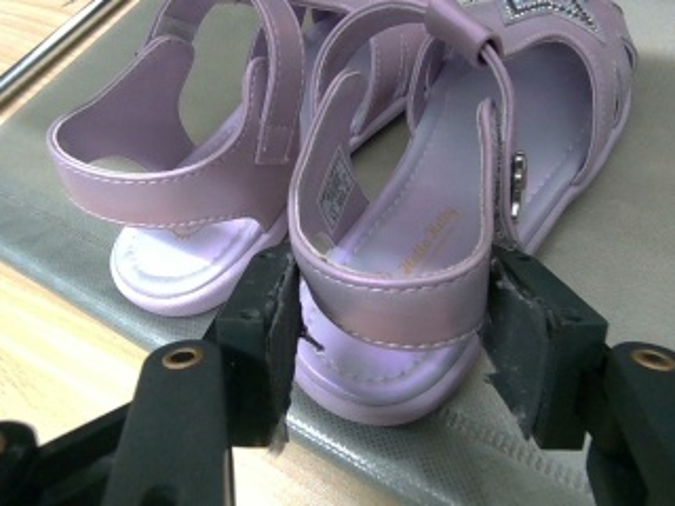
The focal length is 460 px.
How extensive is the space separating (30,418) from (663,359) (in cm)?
17.9

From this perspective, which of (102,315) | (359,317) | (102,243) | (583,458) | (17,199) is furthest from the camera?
(17,199)

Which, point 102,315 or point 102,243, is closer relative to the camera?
point 102,315

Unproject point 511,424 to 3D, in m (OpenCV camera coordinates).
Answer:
(0.046, 0.045, 0.118)

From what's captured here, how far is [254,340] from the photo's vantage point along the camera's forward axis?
0.237 feet

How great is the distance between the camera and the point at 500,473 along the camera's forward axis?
11.1cm

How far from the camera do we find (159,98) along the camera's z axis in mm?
155

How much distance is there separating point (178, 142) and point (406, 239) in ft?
0.300

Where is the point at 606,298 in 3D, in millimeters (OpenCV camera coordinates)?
(78, 13, 129)

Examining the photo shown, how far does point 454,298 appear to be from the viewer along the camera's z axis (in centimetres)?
8.0

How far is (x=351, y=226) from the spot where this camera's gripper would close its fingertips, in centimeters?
4.3

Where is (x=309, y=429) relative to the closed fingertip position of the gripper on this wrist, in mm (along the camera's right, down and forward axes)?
(-20, 41, 13)

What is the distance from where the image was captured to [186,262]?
0.148m

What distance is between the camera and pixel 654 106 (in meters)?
0.161

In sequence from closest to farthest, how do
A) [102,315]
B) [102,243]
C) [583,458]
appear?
1. [583,458]
2. [102,315]
3. [102,243]

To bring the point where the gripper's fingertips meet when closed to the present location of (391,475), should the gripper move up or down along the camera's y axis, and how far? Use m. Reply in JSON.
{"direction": "down", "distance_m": 0.049}

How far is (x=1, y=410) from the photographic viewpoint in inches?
6.27

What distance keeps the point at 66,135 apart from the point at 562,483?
15.7cm

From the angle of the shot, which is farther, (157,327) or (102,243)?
(102,243)

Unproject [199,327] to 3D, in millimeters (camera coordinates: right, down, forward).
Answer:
(-45, 24, 150)

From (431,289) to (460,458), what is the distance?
0.198ft

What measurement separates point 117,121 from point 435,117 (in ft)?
0.349

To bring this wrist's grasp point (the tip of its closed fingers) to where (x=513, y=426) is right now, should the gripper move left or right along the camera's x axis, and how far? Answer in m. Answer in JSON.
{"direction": "right", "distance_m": 0.034}

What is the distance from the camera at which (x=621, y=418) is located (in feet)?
0.195

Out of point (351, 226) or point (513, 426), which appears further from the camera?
point (351, 226)

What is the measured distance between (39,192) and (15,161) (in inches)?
1.34

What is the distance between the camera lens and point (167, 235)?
15.6cm
